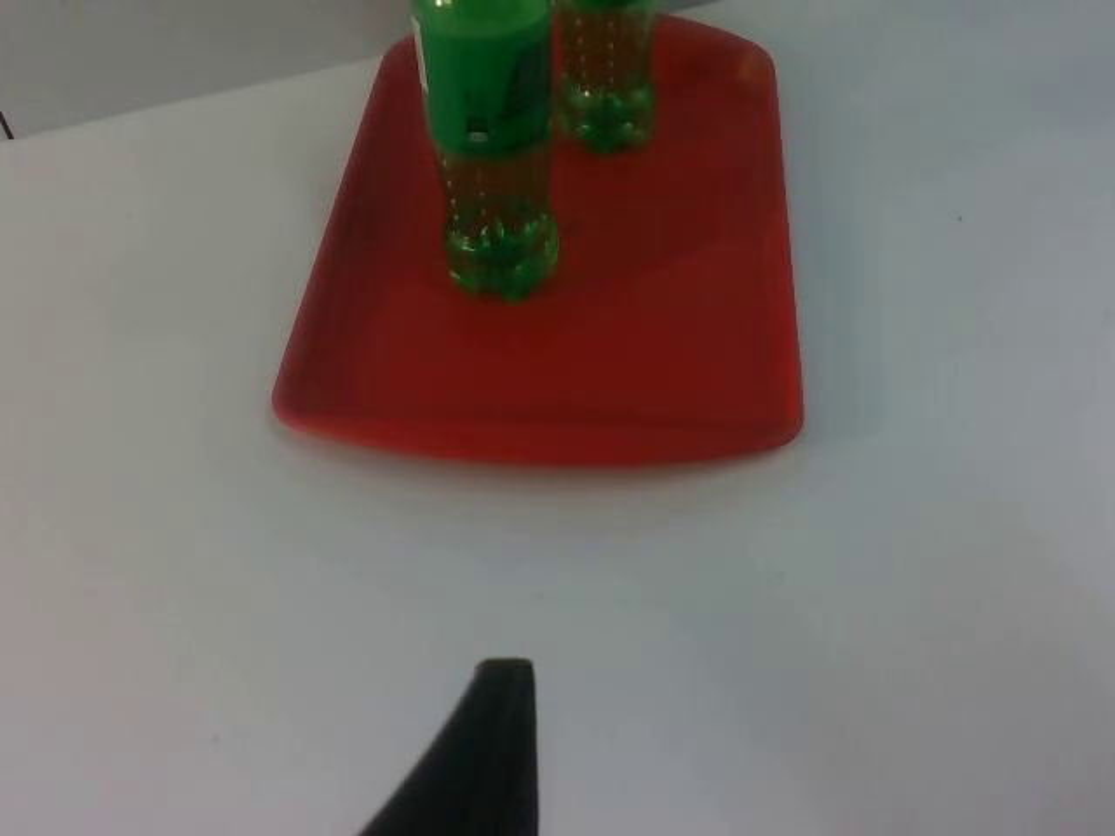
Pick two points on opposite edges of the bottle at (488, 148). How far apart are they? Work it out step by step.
Real size: about 5.4 cm
Endpoints: (436, 150), (549, 146)
Apparent size = sqrt((549 - 436)^2 + (150 - 146)^2) = 113 px
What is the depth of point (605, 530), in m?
0.478
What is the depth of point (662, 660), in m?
0.437
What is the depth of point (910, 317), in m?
0.563
